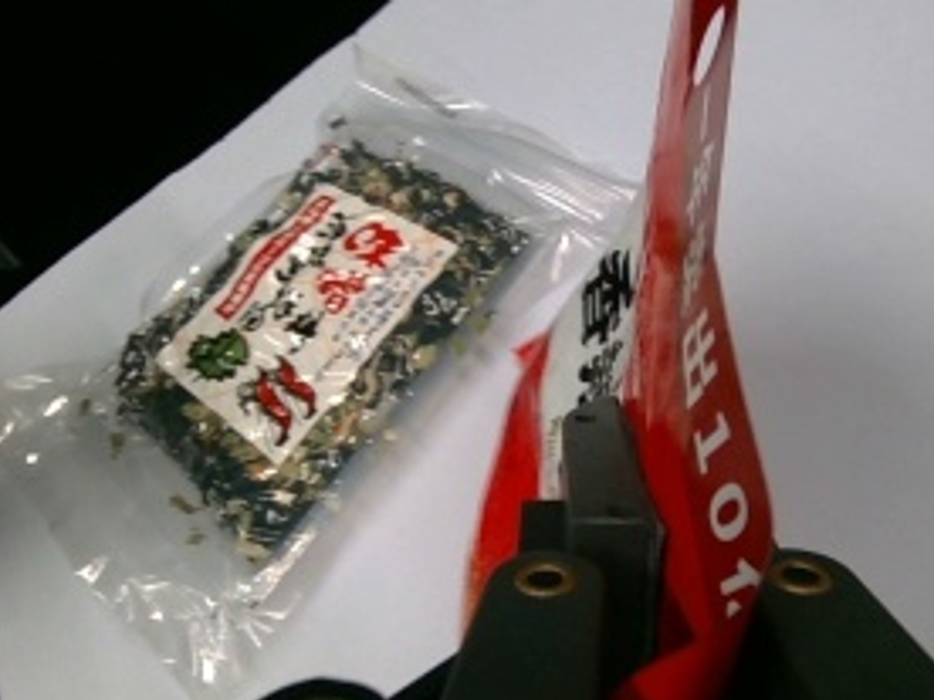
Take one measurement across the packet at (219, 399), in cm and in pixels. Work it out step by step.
Physical span ≈ 29.1 cm
Edges: (75, 572), (471, 100)
Span in pixels = √((471 − 75)² + (572 − 100)²) = 616 px
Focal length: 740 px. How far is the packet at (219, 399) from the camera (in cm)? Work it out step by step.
Depth = focal length × physical span / span in pixels = 740 × 29.1 / 616 = 35.0 cm
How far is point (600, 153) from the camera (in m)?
0.335
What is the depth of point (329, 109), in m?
0.397
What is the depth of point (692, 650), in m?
0.070
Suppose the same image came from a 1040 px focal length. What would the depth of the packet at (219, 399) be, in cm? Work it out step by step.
Depth = focal length × physical span / span in pixels = 1040 × 29.1 / 616 = 49.1 cm
